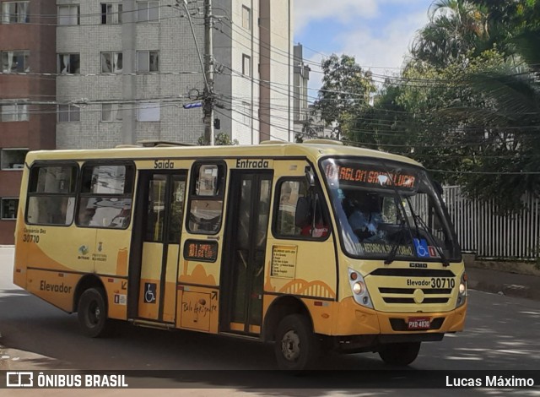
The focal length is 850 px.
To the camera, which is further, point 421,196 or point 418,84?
point 418,84

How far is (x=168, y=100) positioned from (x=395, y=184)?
115 ft

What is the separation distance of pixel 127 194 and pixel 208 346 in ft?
8.70

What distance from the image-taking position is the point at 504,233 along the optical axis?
2723 cm

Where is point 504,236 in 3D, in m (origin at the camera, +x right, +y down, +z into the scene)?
(7.47, 1.20, 27.27)

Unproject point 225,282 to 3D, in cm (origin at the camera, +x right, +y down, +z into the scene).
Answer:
(-58, 110, 1125)

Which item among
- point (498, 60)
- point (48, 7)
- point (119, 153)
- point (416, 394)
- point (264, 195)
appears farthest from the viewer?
point (48, 7)

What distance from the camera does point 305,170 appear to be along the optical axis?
10.5m

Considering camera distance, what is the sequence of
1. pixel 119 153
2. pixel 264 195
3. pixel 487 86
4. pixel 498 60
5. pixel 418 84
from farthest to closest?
pixel 418 84 → pixel 498 60 → pixel 487 86 → pixel 119 153 → pixel 264 195

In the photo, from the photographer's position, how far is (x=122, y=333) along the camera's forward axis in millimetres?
14086

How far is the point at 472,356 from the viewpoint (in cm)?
1209

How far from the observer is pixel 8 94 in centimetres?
4756

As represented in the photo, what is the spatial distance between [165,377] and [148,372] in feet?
1.56

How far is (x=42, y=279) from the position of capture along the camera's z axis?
1460 cm

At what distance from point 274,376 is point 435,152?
83.4 feet

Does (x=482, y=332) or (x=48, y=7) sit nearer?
(x=482, y=332)

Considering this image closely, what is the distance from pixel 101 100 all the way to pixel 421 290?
1495 inches

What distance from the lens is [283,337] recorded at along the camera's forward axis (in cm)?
1042

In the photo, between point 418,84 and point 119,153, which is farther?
point 418,84

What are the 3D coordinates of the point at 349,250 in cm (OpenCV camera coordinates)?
(92, 60, 984)

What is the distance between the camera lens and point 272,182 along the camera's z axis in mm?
10930

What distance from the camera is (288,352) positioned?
34.0 feet

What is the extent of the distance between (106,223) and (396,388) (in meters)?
5.86
